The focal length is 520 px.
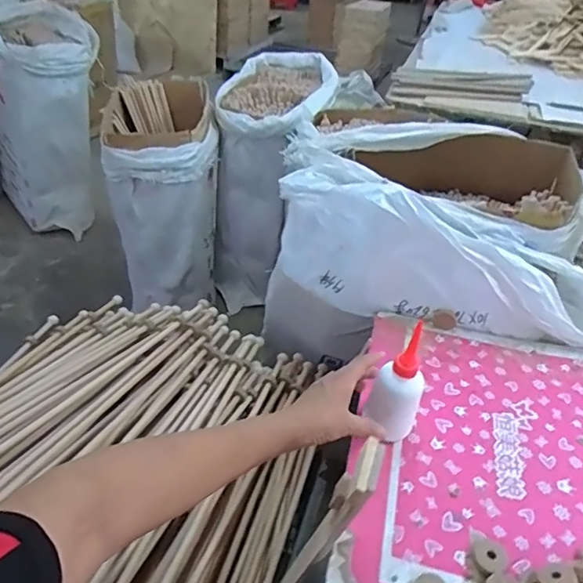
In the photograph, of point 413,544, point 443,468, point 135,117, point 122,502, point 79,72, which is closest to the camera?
point 122,502

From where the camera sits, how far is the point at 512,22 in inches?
86.66

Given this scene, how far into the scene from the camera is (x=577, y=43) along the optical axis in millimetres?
1909

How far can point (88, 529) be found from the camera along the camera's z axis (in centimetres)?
36.1

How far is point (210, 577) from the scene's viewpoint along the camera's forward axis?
660 millimetres

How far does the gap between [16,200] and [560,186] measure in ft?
6.376

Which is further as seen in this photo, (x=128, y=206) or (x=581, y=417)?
(x=128, y=206)

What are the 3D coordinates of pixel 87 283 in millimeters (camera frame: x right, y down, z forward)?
(-728, -29, 1838)

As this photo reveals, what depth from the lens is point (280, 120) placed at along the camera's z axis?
4.575 feet

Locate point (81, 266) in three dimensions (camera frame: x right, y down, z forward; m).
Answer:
(-0.773, -0.094, 1.900)

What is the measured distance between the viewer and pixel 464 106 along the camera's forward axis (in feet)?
5.198

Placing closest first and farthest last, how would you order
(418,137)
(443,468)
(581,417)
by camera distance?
(443,468), (581,417), (418,137)

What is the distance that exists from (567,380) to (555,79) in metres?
1.416

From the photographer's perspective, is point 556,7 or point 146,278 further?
point 556,7

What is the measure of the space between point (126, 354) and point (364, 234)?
442 mm

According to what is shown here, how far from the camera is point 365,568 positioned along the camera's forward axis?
52.7 centimetres

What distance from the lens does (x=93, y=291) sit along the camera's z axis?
71.32 inches

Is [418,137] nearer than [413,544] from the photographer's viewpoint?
No

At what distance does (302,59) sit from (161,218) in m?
0.739

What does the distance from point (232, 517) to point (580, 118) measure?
1.461m

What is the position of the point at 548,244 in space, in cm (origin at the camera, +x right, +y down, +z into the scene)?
(45.6, -8.3, 91.2)

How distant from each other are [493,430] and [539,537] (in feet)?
0.450

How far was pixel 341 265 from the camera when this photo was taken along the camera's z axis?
82.7 centimetres
